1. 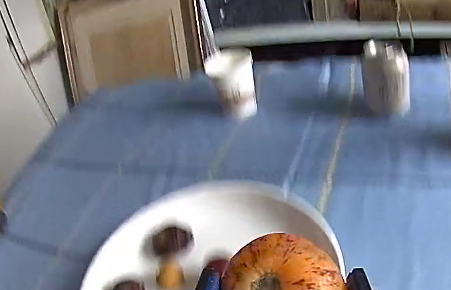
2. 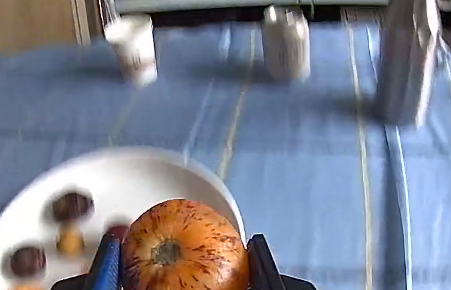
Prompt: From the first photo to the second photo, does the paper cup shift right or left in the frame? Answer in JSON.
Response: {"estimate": "left"}

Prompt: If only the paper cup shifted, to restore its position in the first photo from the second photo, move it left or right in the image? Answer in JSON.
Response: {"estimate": "right"}

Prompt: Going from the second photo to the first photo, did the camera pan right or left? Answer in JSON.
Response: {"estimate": "left"}

